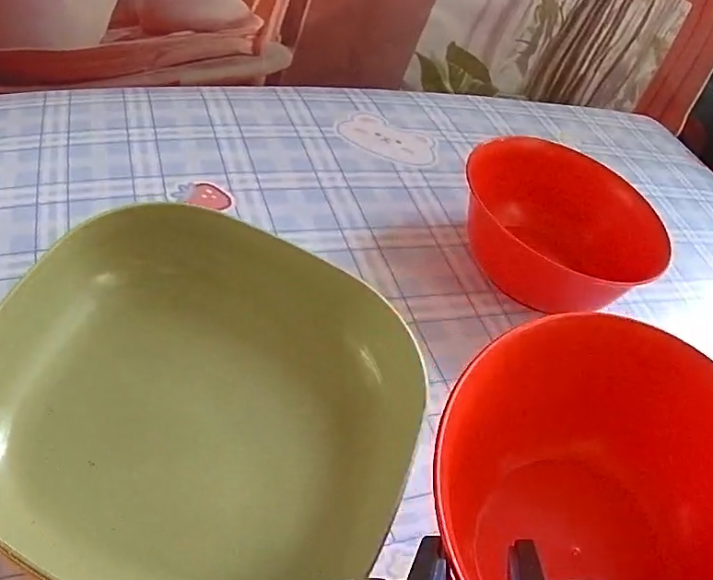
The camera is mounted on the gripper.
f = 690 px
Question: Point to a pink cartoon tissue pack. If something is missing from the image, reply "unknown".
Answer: unknown

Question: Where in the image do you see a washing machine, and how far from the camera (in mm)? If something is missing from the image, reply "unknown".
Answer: unknown

